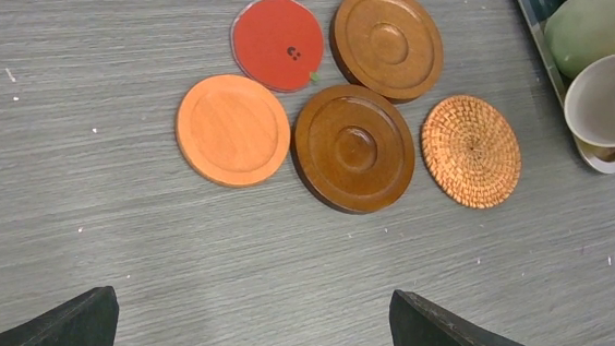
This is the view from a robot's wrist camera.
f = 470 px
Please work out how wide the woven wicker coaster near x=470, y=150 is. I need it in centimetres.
11 cm
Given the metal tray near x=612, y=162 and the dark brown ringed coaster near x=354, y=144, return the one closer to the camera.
the dark brown ringed coaster
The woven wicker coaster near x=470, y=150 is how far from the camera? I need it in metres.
0.43 m
